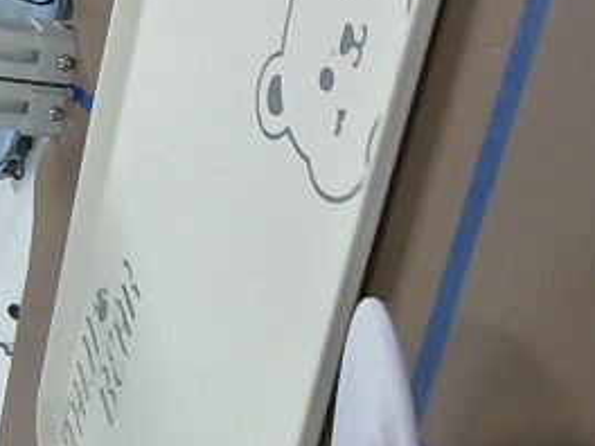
> Guess how far the point at (438, 239) is from the lens. (in mm)
approx. 352 mm
> If I'm looking through this camera, how far away is the point at (449, 264)? (in mm)
approx. 346 mm
> Work out how far the point at (255, 339) is from the camera's viewpoint. (in mm)
approx. 456 mm
